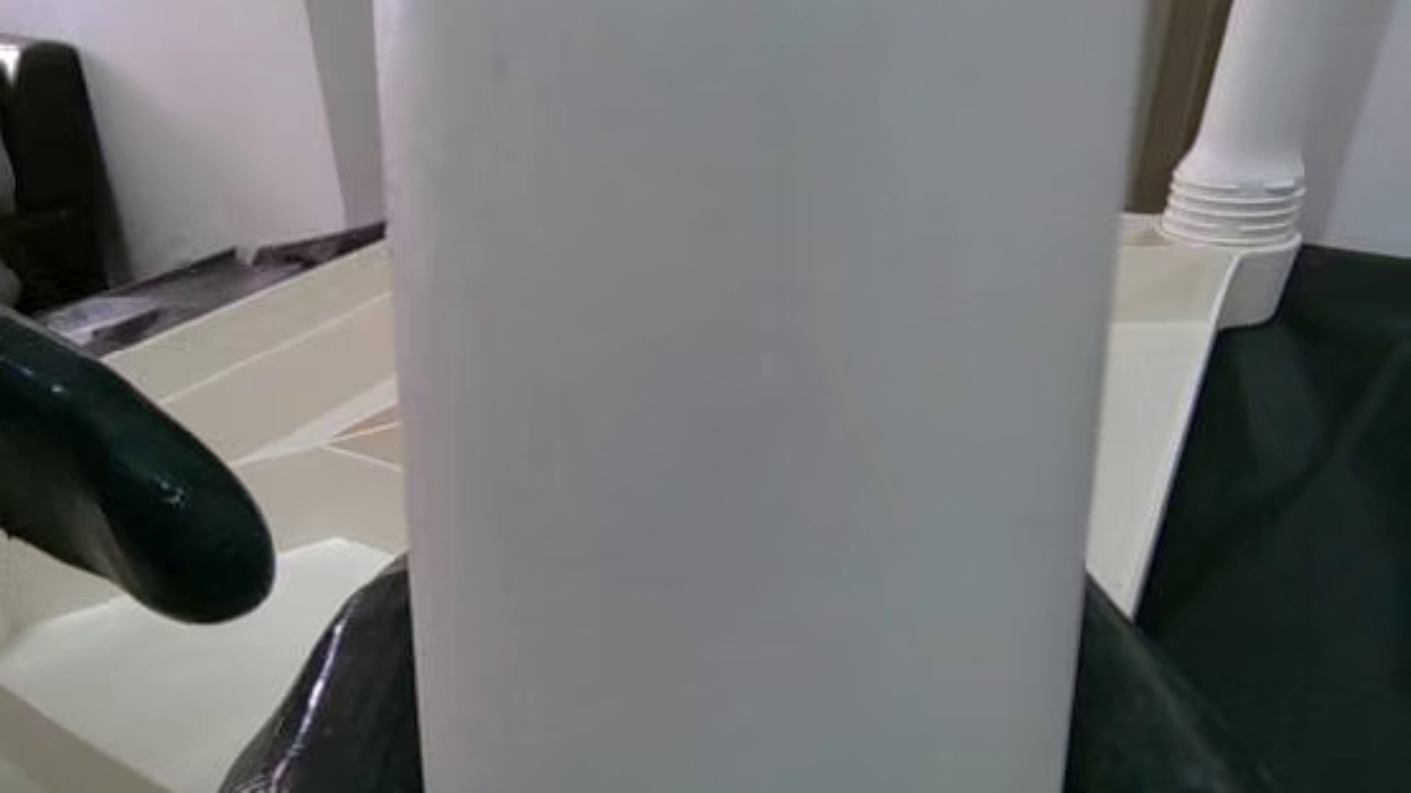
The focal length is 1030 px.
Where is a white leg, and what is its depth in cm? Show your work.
Pixel: (786, 580)
Endpoints: (413, 472), (1089, 472)
Span in the image = 1089 - 413 = 676 px
True span: about 3.7 cm
Depth = focal length * true span / span in the image = 1030 * 3.7 / 676 = 5.6 cm
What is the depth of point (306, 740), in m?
0.06
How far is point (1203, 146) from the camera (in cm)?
40.8
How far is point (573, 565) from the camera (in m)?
0.05
